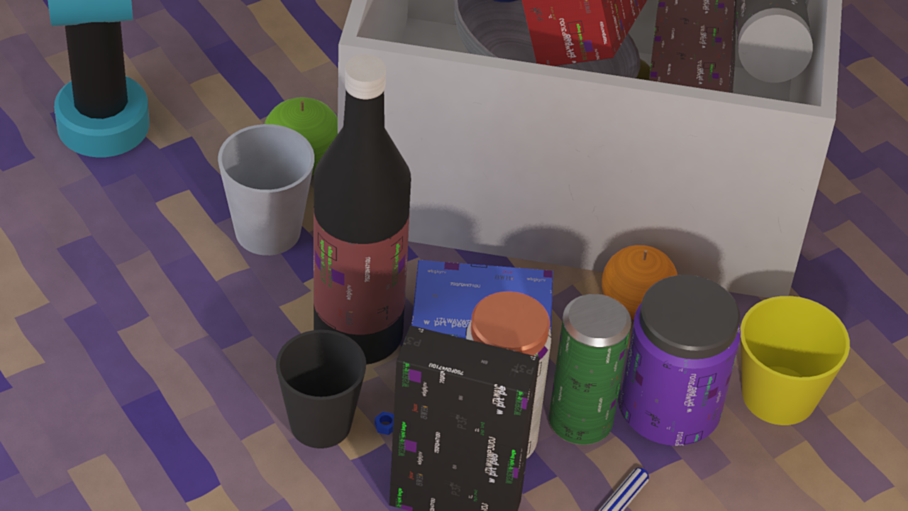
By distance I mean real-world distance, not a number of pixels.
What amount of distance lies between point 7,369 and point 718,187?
0.606 metres

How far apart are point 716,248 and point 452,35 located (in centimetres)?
38.8

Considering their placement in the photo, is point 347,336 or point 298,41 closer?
point 347,336

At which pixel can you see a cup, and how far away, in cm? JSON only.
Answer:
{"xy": [789, 351], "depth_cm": 170.2}

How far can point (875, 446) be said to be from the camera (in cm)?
166.7

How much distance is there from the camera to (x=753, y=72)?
172.2 centimetres

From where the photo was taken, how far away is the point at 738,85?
1.947 m

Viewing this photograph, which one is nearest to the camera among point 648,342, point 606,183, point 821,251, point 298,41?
point 648,342

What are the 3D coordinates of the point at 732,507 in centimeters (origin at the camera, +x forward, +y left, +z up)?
(161.9, -22.2, -20.1)

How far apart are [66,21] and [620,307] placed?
0.539 metres

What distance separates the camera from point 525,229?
175.7 cm

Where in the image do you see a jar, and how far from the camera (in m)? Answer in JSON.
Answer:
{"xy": [680, 360], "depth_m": 1.576}

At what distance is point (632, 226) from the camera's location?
1732 millimetres

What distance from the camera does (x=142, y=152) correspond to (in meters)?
1.849

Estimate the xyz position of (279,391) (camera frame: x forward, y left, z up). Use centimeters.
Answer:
(167.3, 14.4, -11.2)

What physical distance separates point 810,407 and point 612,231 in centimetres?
22.7

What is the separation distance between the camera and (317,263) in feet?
5.361

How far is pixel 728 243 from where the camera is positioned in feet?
5.673

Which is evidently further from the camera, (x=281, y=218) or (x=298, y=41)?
(x=298, y=41)
